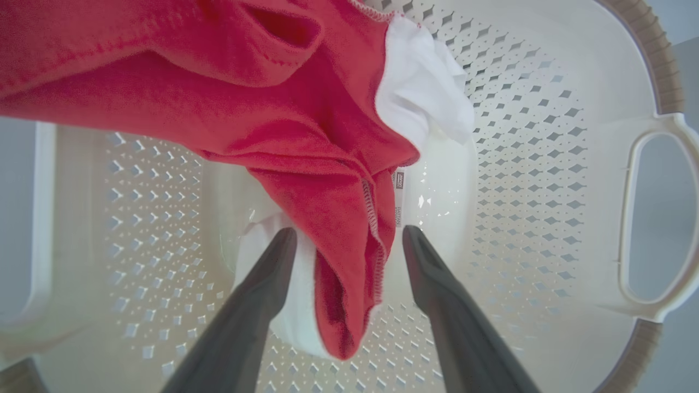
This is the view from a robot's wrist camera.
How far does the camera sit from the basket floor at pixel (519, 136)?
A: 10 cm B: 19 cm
B
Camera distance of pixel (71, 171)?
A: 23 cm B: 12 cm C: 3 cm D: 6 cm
B
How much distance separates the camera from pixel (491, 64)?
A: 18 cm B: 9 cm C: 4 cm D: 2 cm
A
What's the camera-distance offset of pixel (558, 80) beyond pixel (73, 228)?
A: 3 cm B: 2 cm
A
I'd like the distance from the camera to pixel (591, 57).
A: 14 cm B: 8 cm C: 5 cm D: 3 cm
A
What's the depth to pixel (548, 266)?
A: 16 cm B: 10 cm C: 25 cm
A
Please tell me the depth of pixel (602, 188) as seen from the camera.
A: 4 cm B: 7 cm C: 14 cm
C
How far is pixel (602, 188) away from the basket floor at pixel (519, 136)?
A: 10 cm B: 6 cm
B
